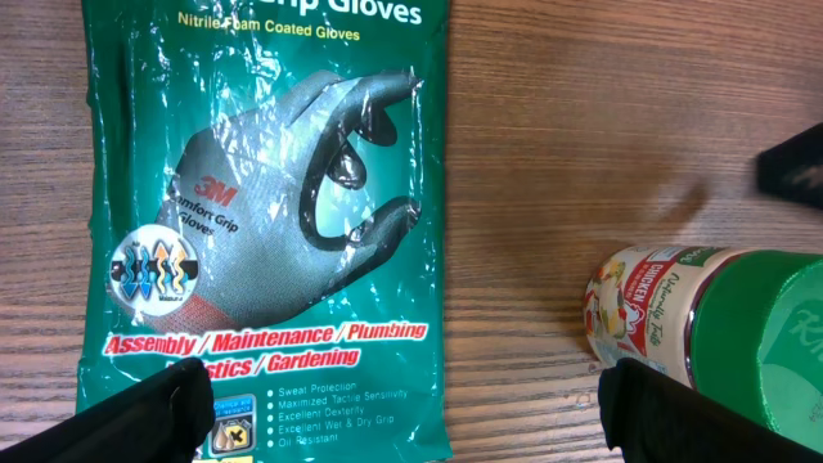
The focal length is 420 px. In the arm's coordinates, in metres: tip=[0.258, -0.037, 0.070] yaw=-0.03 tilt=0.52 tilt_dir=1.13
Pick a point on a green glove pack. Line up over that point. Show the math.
Green glove pack: pixel (266, 100)
Going straight down, the gripper lands at: (370, 320)
Offset right in the image ≈ -0.039 m
Offset up in the image ≈ 0.082 m
Image right, in the arm's axes = (cos(yaw), sin(yaw)) = (cos(-0.03), sin(-0.03)) = (1.000, -0.030)
Image up, in the arm's axes = (-sin(yaw), cos(yaw)) = (0.030, 1.000)
Move = offset right × image right + offset up × image up = -0.039 × (1.000, -0.030) + 0.082 × (0.030, 1.000) = (-0.037, 0.083) m
Goal = tip + move = (0.258, -0.037) + (-0.037, 0.083) = (0.221, 0.046) m
Distance to move = √((-0.037)² + 0.083²) = 0.091 m
Lined up already (within 0.02 m)? 0.091 ≥ 0.02, so no
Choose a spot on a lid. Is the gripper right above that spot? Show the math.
Lid: pixel (759, 314)
Going straight down, the gripper lands at: (370, 320)
Offset right in the image ≈ 0.109 m
Offset up in the image ≈ 0.010 m
Image right, in the arm's axes = (cos(yaw), sin(yaw)) = (cos(-0.03), sin(-0.03)) = (1.000, -0.030)
Image up, in the arm's axes = (-sin(yaw), cos(yaw)) = (0.030, 1.000)
Move = offset right × image right + offset up × image up = 0.109 × (1.000, -0.030) + 0.010 × (0.030, 1.000) = (0.109, 0.007) m
Goal = tip + move = (0.258, -0.037) + (0.109, 0.007) = (0.367, -0.030) m
Distance to move = √(0.109² + 0.007²) = 0.109 m
Lined up (within 0.02 m)? 0.109 ≥ 0.02, so no
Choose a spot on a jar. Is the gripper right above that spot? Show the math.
Jar: pixel (704, 310)
Going straight down, the gripper lands at: (370, 320)
Offset right in the image ≈ 0.107 m
Offset up in the image ≈ 0.008 m
Image right, in the arm's axes = (cos(yaw), sin(yaw)) = (cos(-0.03), sin(-0.03)) = (1.000, -0.030)
Image up, in the arm's axes = (-sin(yaw), cos(yaw)) = (0.030, 1.000)
Move = offset right × image right + offset up × image up = 0.107 × (1.000, -0.030) + 0.008 × (0.030, 1.000) = (0.107, 0.005) m
Goal = tip + move = (0.258, -0.037) + (0.107, 0.005) = (0.365, -0.032) m
Distance to move = √(0.107² + 0.005²) = 0.107 m
Lined up (within 0.02 m)? 0.107 ≥ 0.02, so no
